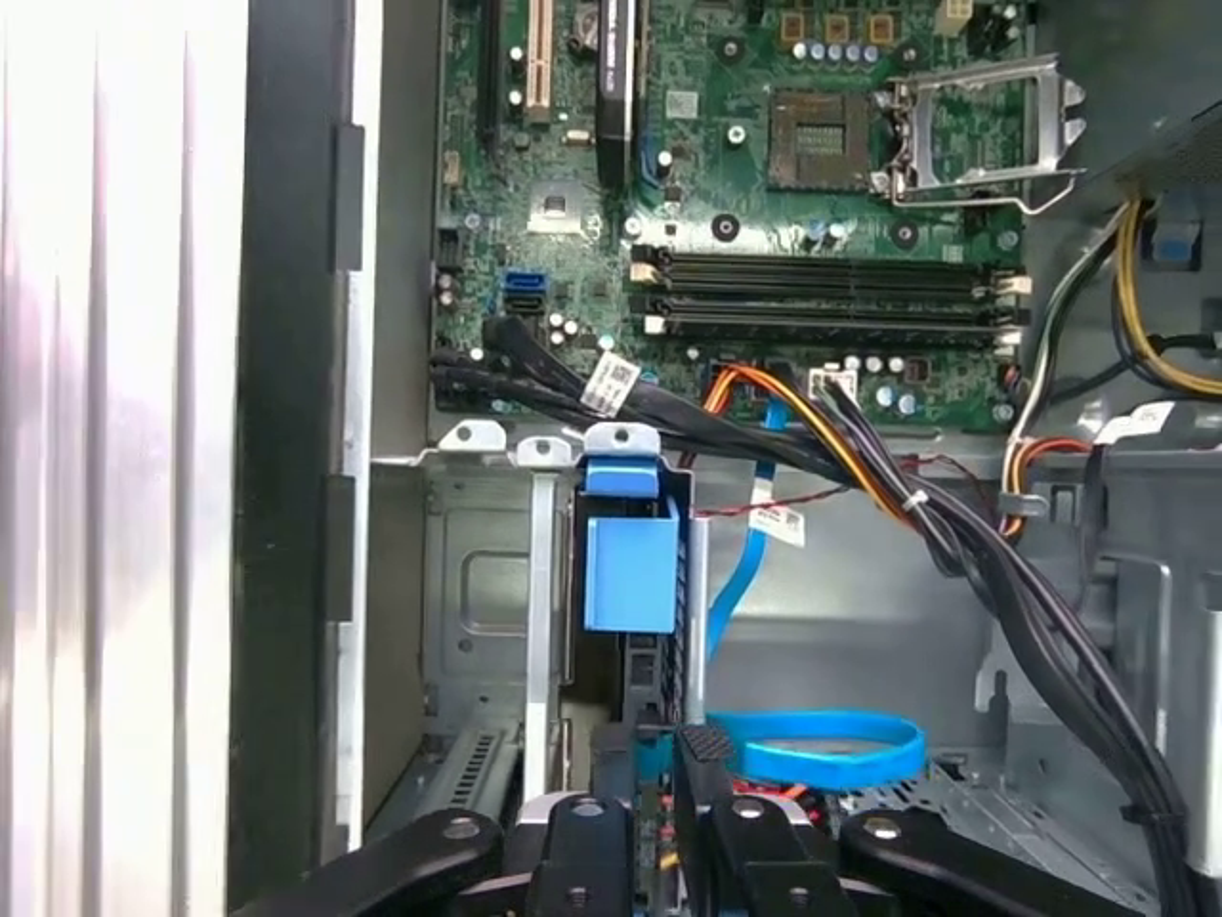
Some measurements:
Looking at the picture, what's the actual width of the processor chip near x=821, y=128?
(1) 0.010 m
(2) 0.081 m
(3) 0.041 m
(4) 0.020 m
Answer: (3) 0.041 m
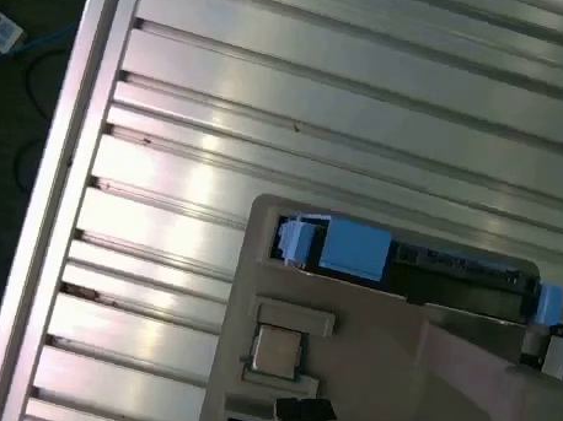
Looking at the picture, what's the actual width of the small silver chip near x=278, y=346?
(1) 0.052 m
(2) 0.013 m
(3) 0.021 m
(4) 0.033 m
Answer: (4) 0.033 m
